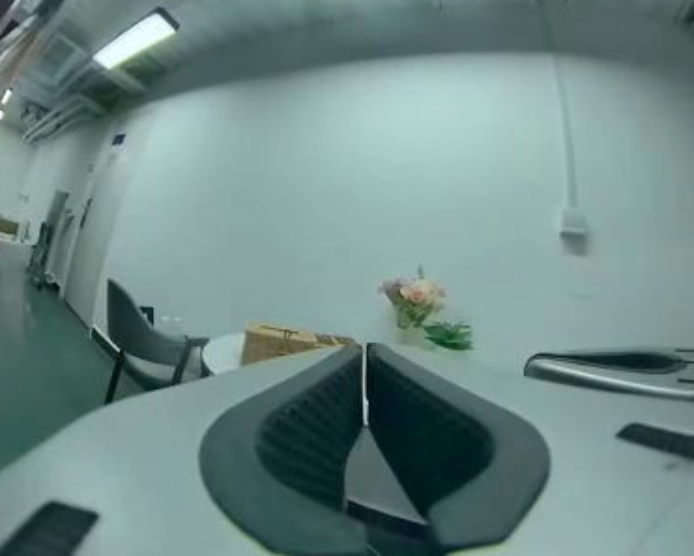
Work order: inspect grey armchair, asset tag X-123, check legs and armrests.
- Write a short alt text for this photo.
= A wide-angle view past dark gripper fingers toward a plain wall, with flowers, a brown box and a chair in the room.
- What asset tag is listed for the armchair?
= X-123
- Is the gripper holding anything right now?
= No, the gripper's fingers don't appear to be holding anything.
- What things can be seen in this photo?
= In view are a gripper, a bunch of flowers, a green plant, a brown box, a grey chair, a white table, a door, a wall-mounted box and ceiling lights.
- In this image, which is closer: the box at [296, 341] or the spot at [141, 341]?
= box
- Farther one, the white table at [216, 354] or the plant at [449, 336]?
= plant
